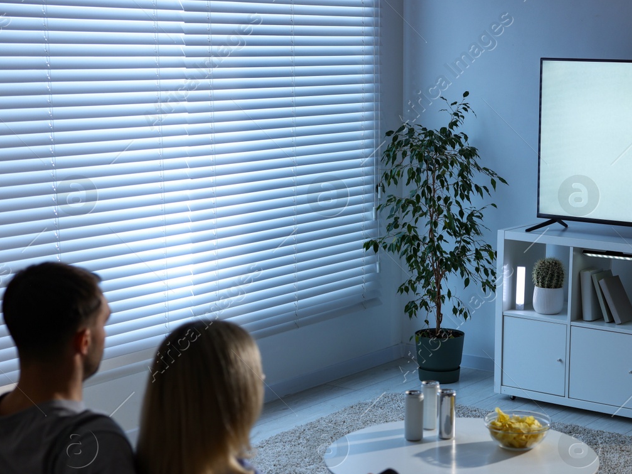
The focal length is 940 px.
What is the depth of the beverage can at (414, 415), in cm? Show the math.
Endpoints: (414, 389), (413, 441)
Actual size ≈ 16.4 cm
Size in pixels = √((414 − 413)² + (441 − 389)²) = 52 px
Depth = focal length × actual size ÷ size in pixels = 940 × 16.4 ÷ 52 = 296.5 cm
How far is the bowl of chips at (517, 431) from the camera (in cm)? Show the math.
Endpoints: (485, 419), (549, 428)
Actual size ≈ 20.3 cm
Size in pixels = √((549 − 485)² + (428 − 419)²) = 65 px
Depth = focal length × actual size ÷ size in pixels = 940 × 20.3 ÷ 65 = 293.6 cm
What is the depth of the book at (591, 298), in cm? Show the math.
Endpoints: (589, 268), (592, 320)
Actual size ≈ 24.6 cm
Size in pixels = √((592 − 589)² + (320 − 268)²) = 52 px
Depth = focal length × actual size ÷ size in pixels = 940 × 24.6 ÷ 52 = 444.7 cm
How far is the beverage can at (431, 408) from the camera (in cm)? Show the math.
Endpoints: (430, 380), (430, 430)
Actual size ≈ 16.5 cm
Size in pixels = 430 − 380 = 50 px
Depth = focal length × actual size ÷ size in pixels = 940 × 16.5 ÷ 50 = 310.2 cm
